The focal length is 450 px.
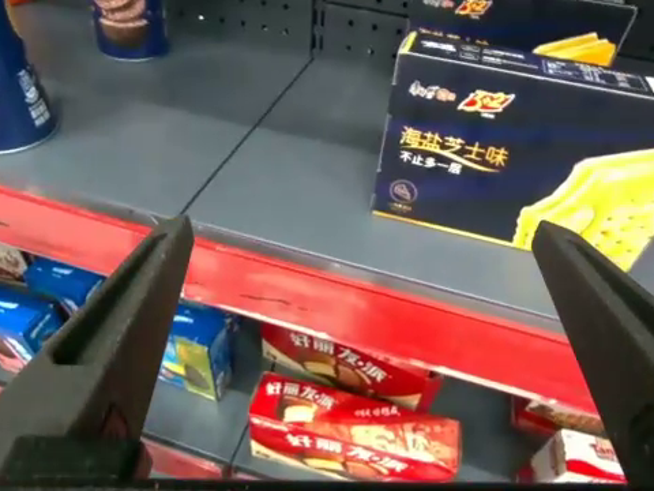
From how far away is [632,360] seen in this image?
8.2 cm

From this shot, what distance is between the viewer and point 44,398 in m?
0.07

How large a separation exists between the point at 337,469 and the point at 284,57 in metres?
0.45

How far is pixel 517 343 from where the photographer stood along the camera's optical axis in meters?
0.25

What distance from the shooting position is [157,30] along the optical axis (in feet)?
1.39

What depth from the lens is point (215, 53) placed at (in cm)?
44.1

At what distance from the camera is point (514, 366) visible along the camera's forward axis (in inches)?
10.17

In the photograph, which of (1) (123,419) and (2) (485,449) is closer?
(1) (123,419)

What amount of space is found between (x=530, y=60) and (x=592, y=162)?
64 mm

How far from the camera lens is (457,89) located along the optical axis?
235 mm

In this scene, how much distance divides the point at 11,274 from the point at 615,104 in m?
0.80

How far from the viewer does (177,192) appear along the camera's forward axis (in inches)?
11.60

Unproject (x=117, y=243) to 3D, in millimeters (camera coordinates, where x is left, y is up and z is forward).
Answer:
(132, 1, 286)

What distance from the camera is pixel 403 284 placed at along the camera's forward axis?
262 mm

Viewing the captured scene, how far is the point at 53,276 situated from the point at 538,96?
0.60 meters

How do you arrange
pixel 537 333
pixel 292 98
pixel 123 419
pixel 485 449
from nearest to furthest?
pixel 123 419 < pixel 537 333 < pixel 292 98 < pixel 485 449

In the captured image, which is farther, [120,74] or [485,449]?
[485,449]

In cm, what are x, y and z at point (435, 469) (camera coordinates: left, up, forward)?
(-11.0, -22.8, 45.0)

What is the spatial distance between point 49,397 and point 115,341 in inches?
0.53

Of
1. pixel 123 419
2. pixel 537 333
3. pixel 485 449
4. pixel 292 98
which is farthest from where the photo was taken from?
pixel 485 449

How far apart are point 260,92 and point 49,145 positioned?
0.559 feet

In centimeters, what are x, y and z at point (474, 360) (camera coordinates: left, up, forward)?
(-8.7, -6.8, 26.1)
